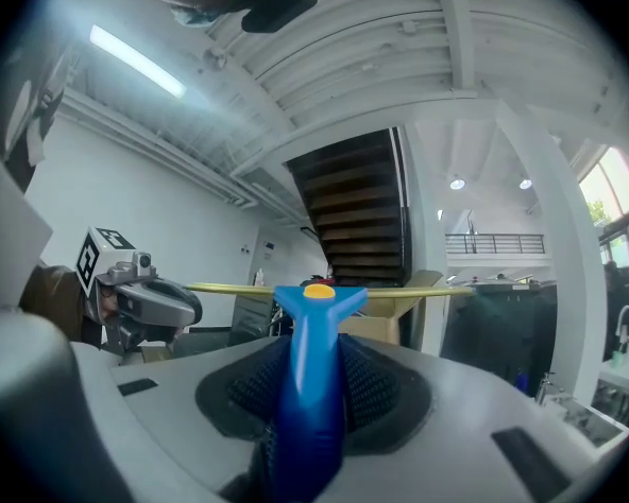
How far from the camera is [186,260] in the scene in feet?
6.903

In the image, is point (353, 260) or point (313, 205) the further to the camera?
point (353, 260)

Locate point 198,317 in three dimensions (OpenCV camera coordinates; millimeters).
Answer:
(-131, 74, 150)

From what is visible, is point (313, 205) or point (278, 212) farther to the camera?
point (278, 212)

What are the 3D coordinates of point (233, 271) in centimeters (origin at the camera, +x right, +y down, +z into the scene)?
(-154.3, 36.5, 285.1)

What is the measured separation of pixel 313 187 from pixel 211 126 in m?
1.560

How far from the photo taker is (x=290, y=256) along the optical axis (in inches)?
171.11

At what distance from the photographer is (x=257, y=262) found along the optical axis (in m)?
3.379

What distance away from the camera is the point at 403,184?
1.934 meters

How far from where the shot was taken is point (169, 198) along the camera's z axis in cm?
184.1

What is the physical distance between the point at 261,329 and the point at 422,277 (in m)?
1.173

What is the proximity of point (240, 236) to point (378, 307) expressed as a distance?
2.796 m

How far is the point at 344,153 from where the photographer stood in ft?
5.542

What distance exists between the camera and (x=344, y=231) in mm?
2498

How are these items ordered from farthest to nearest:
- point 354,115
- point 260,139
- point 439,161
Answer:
point 439,161
point 260,139
point 354,115

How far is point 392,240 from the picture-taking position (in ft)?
7.484

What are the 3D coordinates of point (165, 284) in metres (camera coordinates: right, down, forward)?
(-0.204, 0.044, 0.170)

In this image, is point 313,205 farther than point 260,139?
Yes

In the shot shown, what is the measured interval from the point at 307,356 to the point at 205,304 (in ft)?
9.879

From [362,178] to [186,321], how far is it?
202.5cm

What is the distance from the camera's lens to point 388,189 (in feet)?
5.854

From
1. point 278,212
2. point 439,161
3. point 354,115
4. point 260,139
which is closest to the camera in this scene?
point 354,115

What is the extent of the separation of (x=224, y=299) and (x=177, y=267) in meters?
1.016
